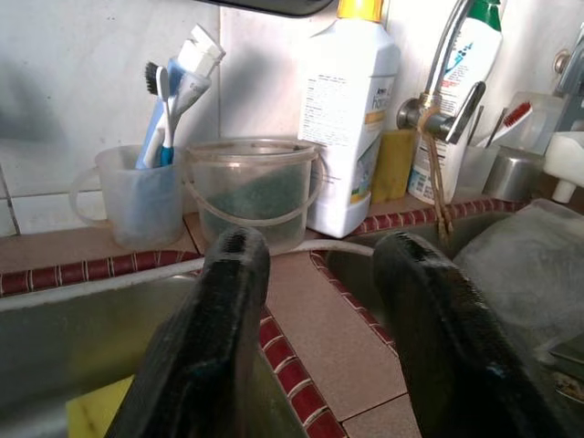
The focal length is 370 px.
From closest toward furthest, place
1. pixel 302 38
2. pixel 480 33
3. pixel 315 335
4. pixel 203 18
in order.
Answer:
pixel 315 335 < pixel 203 18 < pixel 302 38 < pixel 480 33

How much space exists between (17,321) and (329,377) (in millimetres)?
238

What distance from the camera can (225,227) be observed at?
0.305 m

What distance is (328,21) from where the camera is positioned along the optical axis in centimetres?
37.9

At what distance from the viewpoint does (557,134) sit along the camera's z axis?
52.9cm

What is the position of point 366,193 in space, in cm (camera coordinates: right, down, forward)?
(7.7, -2.5, 39.3)

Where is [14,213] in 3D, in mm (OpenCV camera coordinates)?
(-251, -4, 325)

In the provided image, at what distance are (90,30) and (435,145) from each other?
38.3 cm

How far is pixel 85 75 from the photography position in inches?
12.01

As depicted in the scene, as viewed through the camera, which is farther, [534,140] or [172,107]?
[534,140]

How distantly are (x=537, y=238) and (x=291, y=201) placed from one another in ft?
1.106

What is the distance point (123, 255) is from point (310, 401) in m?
0.204

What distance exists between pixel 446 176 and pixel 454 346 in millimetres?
452

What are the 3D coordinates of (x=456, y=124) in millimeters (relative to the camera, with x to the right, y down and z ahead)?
(185, -106, 416)

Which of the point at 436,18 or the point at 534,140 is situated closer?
the point at 436,18

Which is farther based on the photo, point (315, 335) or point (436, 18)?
point (436, 18)

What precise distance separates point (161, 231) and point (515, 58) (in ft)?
1.784

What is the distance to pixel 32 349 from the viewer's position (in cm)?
29.3

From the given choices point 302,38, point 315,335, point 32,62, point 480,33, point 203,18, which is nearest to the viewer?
point 315,335

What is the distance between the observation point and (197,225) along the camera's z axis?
35.2cm

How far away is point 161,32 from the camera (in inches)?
12.48

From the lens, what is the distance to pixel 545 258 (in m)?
0.446

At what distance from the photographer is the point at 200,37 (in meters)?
0.261
